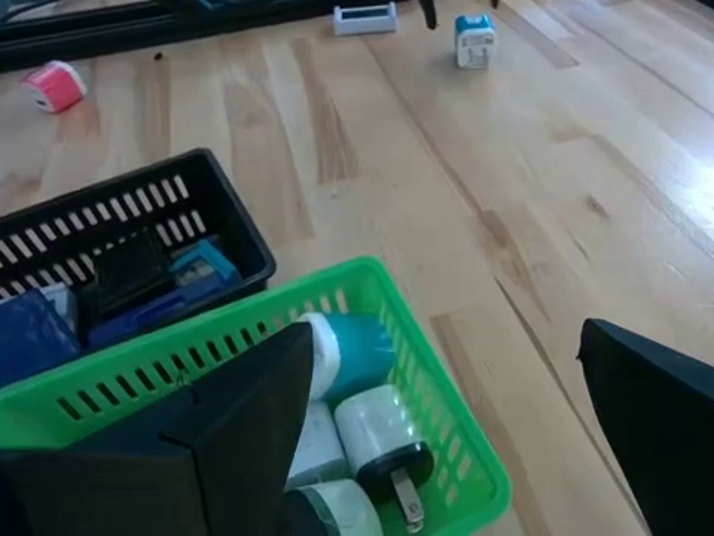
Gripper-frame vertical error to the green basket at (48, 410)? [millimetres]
The up/down move of the end effector in its own frame that lines it up with the green basket at (48, 410) is 58 millimetres down.
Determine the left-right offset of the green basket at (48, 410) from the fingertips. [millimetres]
Roughly 146 millimetres to the left for the green basket at (48, 410).
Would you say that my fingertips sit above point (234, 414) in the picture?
Yes.
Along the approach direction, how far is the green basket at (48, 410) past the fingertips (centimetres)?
5.2 centimetres from the fingertips.
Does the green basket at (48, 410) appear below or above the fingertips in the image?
The green basket at (48, 410) appears below the fingertips in the image.
